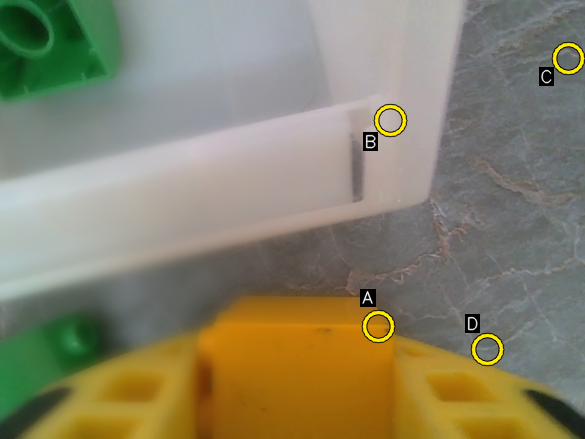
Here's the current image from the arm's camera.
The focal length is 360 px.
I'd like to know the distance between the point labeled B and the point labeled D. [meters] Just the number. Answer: 0.082
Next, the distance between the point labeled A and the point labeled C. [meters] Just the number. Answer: 0.103
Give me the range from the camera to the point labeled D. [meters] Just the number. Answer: 0.106
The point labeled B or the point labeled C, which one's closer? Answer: point labeled B
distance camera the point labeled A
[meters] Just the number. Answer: 0.076
